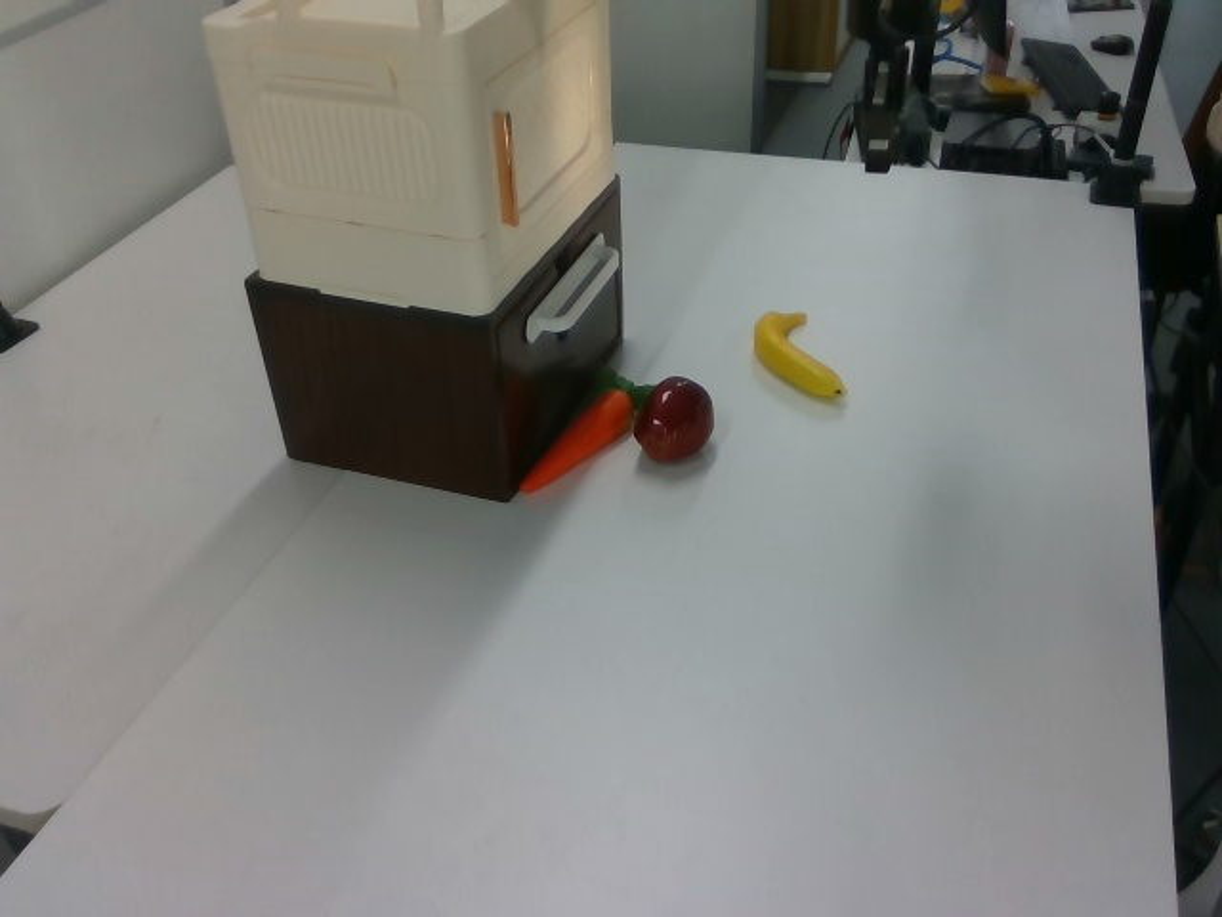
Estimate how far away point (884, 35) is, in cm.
95.6
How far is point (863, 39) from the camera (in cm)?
96.8
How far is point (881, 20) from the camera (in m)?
0.950
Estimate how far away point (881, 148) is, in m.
1.042
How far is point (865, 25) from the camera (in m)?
0.960
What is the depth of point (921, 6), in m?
0.943
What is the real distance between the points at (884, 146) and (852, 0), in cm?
13.3
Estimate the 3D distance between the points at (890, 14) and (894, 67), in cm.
4.4
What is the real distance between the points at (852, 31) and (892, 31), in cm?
3.7
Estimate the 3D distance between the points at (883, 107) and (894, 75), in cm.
2.9
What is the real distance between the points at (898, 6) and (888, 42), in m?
0.030
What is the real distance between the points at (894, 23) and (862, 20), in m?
0.028
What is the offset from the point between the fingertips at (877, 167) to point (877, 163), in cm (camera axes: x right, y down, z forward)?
-0.4, 0.1, -1.7
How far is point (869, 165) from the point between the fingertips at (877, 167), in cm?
1.7
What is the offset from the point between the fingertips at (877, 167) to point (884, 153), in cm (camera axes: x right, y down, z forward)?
0.1, -0.6, -2.6
